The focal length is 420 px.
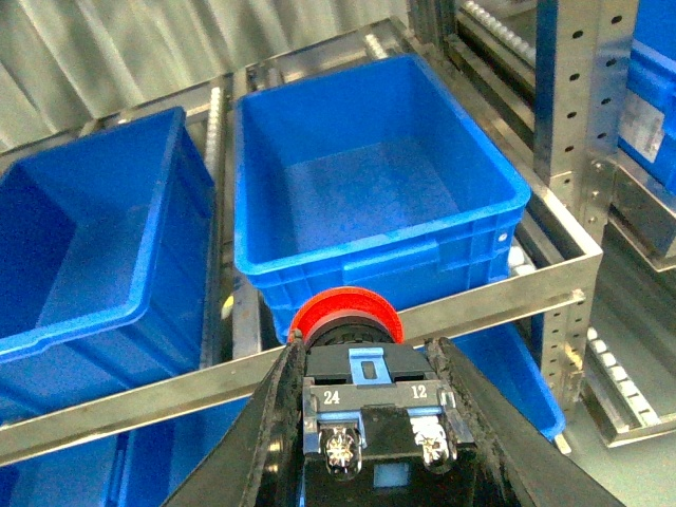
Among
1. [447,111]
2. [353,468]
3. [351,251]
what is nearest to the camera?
[353,468]

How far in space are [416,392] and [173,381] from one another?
496 millimetres

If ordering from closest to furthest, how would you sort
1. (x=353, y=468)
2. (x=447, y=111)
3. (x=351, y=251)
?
(x=353, y=468) → (x=351, y=251) → (x=447, y=111)

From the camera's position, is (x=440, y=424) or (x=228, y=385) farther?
(x=228, y=385)

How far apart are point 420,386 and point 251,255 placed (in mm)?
422

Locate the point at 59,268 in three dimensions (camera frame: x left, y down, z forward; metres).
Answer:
(0.532, 0.021, 0.798)

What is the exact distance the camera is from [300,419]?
0.07m

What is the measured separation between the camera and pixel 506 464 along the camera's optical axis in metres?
0.06

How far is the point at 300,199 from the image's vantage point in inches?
30.86

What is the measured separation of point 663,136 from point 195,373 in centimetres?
64.1

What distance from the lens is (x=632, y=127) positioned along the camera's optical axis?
56.0 cm

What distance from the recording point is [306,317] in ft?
0.36

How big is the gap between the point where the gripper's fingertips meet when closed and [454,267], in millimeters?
415

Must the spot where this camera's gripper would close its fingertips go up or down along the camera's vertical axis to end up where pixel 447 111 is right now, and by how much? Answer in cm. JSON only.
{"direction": "up", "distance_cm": 23.8}

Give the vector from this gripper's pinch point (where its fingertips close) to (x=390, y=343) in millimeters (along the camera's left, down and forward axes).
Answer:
(-4, -3, -6)

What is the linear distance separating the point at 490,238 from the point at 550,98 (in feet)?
0.59

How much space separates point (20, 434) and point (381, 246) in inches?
20.15

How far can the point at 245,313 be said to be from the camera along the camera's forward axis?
1.934 ft

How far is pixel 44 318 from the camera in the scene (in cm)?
71.6

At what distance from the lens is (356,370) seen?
0.08 m

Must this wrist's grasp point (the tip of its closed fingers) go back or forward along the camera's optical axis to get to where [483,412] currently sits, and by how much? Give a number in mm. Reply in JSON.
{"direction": "back", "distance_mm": 31}

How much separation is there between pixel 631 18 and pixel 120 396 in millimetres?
706

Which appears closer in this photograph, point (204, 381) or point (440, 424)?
point (440, 424)

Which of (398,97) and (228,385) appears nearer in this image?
(228,385)

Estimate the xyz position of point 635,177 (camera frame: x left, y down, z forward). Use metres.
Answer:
(-0.404, -0.108, 0.565)

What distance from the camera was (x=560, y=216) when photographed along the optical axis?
529 millimetres

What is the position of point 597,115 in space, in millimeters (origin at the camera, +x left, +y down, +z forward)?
(-309, -169, 496)
